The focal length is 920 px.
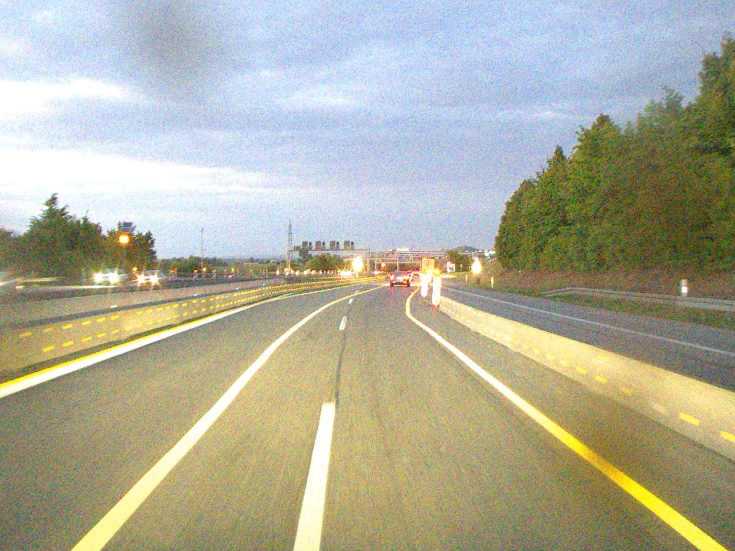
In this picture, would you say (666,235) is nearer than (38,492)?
No

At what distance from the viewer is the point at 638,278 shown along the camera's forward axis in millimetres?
52055

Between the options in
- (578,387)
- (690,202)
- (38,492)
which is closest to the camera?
(38,492)

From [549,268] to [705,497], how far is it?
7446 centimetres

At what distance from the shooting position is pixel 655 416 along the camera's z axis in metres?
9.62

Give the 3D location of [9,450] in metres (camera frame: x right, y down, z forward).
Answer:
(-2.95, 1.37, 7.59)

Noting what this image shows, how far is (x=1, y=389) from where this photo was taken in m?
11.2

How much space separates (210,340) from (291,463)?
12.3 m

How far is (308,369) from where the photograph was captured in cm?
1394

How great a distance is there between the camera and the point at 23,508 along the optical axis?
5823 millimetres

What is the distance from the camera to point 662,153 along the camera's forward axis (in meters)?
53.4

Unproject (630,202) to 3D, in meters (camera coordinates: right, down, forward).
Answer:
(16.58, -4.41, 57.93)

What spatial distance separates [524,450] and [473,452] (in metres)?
0.51

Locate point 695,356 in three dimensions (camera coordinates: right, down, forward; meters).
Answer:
(6.11, 1.43, 17.17)

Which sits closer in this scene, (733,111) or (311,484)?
(311,484)

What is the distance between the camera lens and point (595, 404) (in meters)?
10.6

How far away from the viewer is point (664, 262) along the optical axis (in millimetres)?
50836

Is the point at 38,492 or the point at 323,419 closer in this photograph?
the point at 38,492

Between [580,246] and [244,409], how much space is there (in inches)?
2240

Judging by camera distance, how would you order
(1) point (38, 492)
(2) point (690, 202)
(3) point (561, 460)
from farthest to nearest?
(2) point (690, 202) > (3) point (561, 460) > (1) point (38, 492)

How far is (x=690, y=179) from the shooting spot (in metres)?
44.0

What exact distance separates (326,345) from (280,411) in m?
8.45

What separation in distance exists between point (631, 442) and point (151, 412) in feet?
15.6
